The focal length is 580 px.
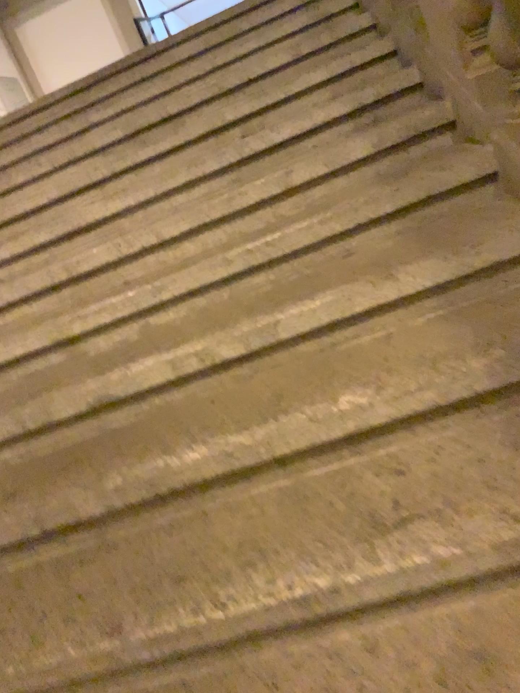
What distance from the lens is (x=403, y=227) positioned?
69.3 inches

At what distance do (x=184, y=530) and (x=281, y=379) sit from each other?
45 centimetres

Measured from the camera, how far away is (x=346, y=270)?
1.72 m

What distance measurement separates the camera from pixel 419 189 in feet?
5.94

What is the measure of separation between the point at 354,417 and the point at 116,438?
691mm

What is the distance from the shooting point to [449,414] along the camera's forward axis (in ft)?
4.45

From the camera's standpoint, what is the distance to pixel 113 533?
146 centimetres

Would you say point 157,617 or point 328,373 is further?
point 328,373

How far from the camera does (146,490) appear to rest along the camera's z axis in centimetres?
143

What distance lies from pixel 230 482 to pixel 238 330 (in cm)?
45

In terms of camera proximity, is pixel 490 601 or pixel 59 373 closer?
pixel 490 601

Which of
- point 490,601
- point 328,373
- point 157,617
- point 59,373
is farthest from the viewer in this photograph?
point 59,373

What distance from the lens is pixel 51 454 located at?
1.66m

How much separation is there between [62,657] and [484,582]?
2.79ft

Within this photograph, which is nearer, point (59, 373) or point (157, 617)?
point (157, 617)

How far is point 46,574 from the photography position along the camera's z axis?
1412 millimetres

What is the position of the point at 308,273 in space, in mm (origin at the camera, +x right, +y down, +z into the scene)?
(154, -202, 1775)

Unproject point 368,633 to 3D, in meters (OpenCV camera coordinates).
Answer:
(0.20, 0.55, 1.08)

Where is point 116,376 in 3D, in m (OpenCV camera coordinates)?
(-0.43, 0.11, 1.76)

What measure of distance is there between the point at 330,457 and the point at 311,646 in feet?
1.40

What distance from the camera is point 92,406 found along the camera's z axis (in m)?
1.74

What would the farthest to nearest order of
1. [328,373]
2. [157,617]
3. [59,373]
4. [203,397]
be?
[59,373]
[203,397]
[328,373]
[157,617]

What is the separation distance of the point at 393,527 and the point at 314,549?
158mm
